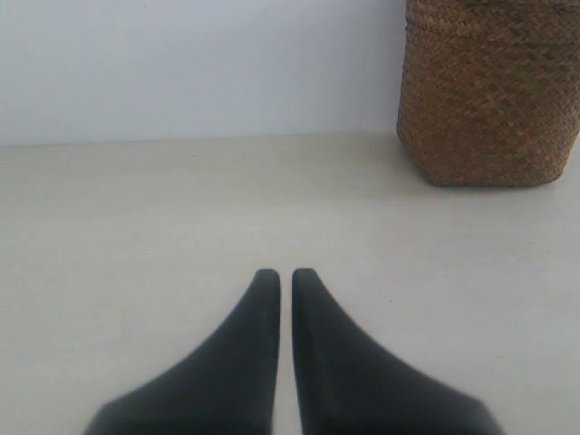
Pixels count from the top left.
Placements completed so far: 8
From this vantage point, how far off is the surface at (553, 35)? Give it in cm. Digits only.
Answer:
40.8
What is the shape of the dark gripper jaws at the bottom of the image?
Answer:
Each jaw is roughly triangular, with a straight vertical inner edge and a sloping outer edge.
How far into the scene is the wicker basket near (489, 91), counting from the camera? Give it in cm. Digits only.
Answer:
45.5
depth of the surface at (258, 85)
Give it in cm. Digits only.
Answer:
64.5
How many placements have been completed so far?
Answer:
8 placements.
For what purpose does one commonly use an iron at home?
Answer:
An iron is commonly used to remove creases from clothing.
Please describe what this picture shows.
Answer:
The picture shows a pale, mostly empty surface with a brown woven basket near a light wall, and the two dark jaws of a gripper in the foreground.
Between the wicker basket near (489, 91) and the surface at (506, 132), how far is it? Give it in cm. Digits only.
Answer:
5.2
